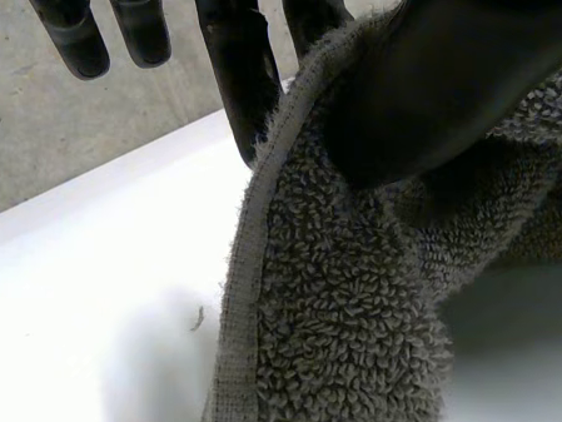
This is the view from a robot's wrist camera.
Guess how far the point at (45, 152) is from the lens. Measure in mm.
623 millimeters

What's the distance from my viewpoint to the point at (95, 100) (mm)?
636 millimeters

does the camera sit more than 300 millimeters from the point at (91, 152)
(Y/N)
Y

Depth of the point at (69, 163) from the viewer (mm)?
639 millimeters

